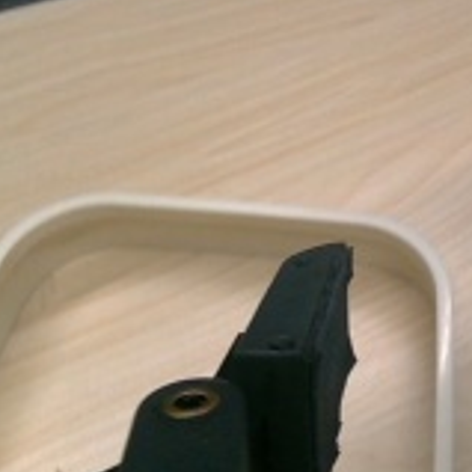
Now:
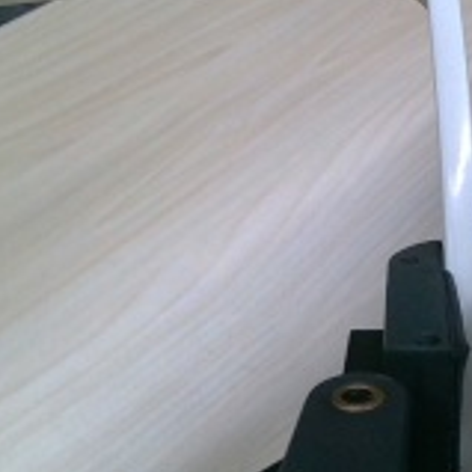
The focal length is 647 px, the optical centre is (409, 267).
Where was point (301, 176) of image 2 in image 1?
[445, 139]
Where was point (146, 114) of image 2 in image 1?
[282, 62]
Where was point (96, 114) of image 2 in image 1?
[229, 55]
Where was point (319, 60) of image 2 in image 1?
out of view
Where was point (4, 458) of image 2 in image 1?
[45, 380]
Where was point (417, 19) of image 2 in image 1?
out of view
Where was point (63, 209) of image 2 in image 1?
[176, 134]
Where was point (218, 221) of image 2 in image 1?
[345, 169]
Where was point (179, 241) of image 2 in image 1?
[298, 183]
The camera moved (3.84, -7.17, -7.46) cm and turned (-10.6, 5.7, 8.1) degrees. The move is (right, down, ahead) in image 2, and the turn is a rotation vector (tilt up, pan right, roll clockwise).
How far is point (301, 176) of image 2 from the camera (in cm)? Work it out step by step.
Same point in image 1: (445, 139)
Lens distortion: small
Without the rotation = (445, 139) rotated by (10.6, -5.7, -8.1) degrees = (353, 9)
Shift in y = 9 - 176 = -167 px
Pixels from centre = 9 - 267 = -258 px
Depth = (focal length * move down - pixels from centre * move ahead) / shift = (647 * (-7.17) - (-258) * (-7.46)) / (-167) = (-4638.99 - 1924.68) / (-167) = -6563.67 / (-167) = 39.3 cm
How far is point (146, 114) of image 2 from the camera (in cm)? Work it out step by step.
Same point in image 1: (282, 62)
Lens distortion: small
Without the rotation = (282, 62) rotated by (10.6, -5.7, -8.1) degrees = (160, -60)
Shift in y = -60 - 114 = -174 px
Pixels from centre = -60 - 267 = -327 px
Depth = (focal length * move down - pixels from centre * move ahead) / shift = (647 * (-7.17) - (-327) * (-7.46)) / (-174) = (-4638.99 - 2439.42) / (-174) = -7078.41 / (-174) = 40.7 cm
